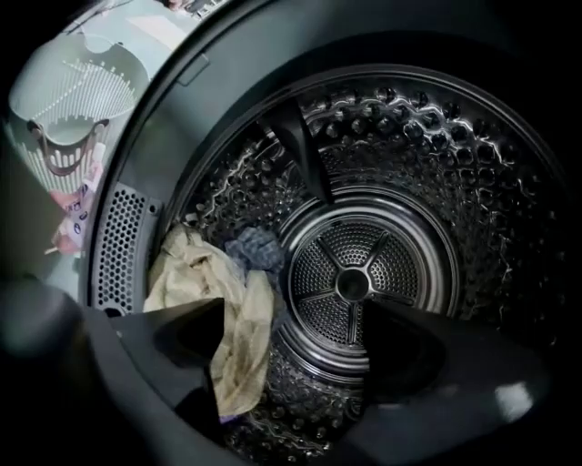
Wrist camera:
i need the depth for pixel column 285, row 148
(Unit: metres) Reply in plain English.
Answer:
The distance between the camera and pixel column 285, row 148 comes out to 0.254 meters.
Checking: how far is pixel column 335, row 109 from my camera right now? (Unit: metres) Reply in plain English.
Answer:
In camera coordinates, pixel column 335, row 109 has a depth of 0.193 meters.
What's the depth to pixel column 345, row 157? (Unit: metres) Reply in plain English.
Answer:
Pixel column 345, row 157 sits 0.302 meters from the camera.
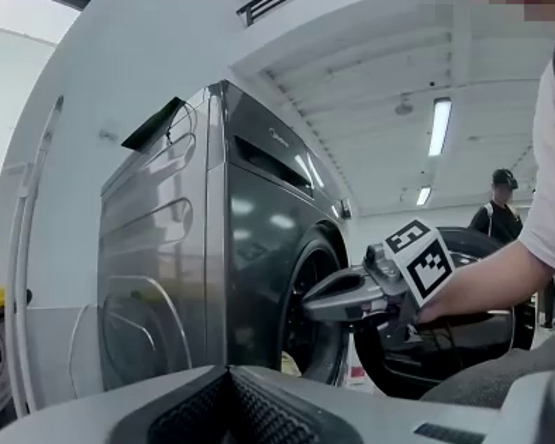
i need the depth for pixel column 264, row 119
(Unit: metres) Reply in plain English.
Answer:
The distance between the camera and pixel column 264, row 119 comes out to 0.298 meters.
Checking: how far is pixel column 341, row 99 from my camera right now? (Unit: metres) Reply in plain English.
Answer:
In camera coordinates, pixel column 341, row 99 has a depth of 2.358 meters.
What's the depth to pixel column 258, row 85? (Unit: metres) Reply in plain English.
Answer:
Pixel column 258, row 85 sits 1.951 meters from the camera.
